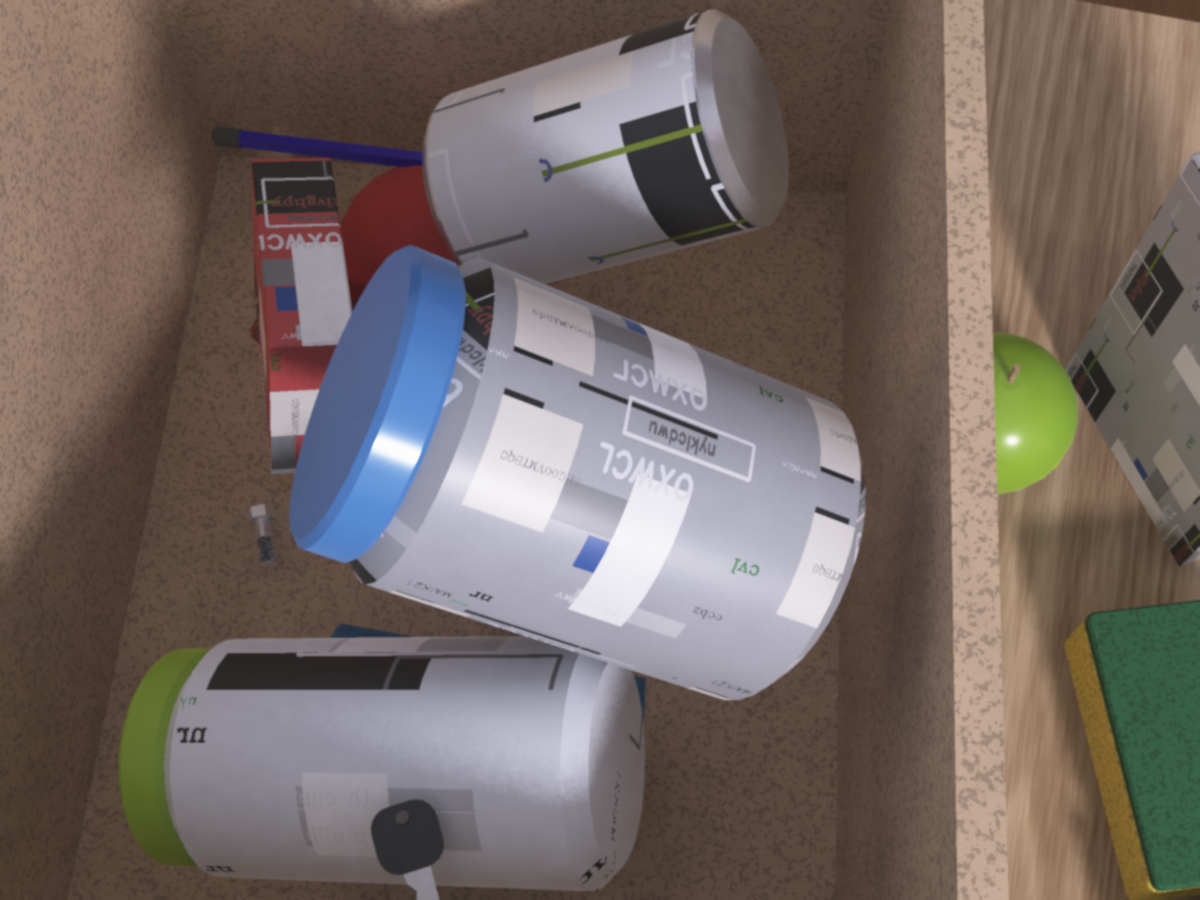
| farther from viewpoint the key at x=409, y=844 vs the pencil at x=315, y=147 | pencil |
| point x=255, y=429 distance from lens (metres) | 0.648 |
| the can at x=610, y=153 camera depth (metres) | 0.512 |
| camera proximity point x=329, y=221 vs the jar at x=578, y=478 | jar at x=578, y=478 |
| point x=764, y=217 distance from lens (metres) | 0.526 |
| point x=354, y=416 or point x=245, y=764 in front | point x=354, y=416 |
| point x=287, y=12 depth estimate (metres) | 0.608 |
